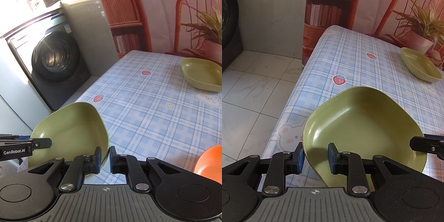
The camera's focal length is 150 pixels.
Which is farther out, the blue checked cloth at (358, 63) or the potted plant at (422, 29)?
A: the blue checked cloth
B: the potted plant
B
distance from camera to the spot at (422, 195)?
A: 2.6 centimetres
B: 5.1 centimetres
B
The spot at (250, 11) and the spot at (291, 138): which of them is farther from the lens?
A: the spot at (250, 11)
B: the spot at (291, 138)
A
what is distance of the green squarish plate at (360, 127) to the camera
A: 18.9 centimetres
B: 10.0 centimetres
A
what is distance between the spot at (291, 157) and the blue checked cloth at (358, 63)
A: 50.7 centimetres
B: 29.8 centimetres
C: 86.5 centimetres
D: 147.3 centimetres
B
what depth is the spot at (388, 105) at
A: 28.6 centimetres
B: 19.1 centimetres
B
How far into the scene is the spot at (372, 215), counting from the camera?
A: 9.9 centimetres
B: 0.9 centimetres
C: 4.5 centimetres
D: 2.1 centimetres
C
